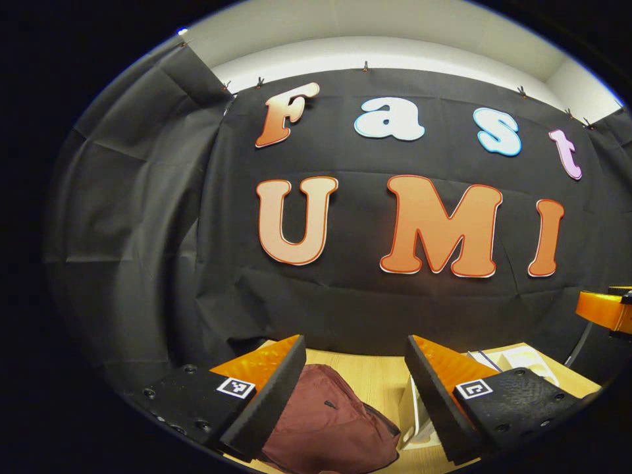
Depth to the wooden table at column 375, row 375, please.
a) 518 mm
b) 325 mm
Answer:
a)
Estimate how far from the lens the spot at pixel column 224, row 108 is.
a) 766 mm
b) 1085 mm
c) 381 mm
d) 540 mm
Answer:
a)
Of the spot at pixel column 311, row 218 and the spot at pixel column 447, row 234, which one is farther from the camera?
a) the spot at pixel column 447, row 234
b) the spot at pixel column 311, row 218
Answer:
b)
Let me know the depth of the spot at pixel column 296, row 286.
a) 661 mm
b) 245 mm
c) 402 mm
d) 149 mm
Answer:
a)
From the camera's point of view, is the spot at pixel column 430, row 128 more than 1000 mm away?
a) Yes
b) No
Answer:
b)
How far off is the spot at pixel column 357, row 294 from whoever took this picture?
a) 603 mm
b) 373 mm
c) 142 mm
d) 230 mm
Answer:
a)
